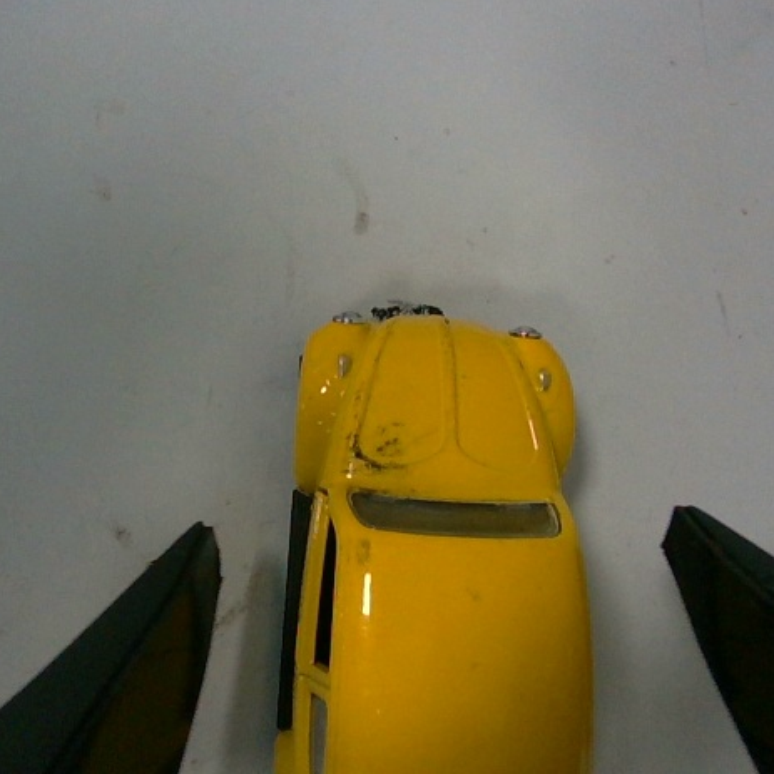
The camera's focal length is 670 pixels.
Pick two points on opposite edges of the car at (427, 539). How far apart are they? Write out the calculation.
Physical span ≈ 4.6 cm
Opposite edges: (291, 539), (579, 539)
Span in the image = 579 - 291 = 288 px
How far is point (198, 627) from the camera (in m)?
0.088
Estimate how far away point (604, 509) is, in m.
0.138
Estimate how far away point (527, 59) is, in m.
0.172
